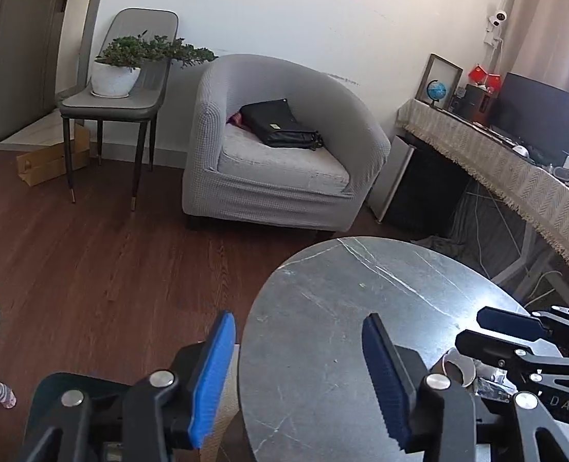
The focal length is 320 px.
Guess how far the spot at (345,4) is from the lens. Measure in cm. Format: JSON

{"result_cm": 124.8}

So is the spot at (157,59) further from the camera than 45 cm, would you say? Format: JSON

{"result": true}

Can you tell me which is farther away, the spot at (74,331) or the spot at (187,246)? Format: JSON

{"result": "spot at (187,246)"}

